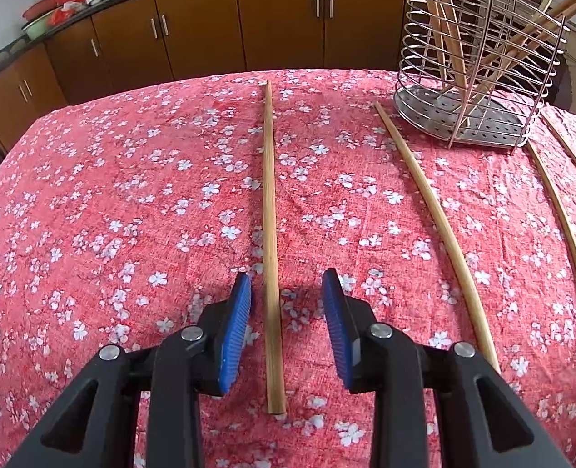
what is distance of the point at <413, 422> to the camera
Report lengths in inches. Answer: 1.9 in
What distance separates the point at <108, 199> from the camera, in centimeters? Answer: 16.9 cm
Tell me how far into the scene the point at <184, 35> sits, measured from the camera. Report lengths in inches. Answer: 38.6 in
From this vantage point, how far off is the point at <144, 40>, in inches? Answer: 38.0 in
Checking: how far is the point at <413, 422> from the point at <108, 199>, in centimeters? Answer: 20.7 cm
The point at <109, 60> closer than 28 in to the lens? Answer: No
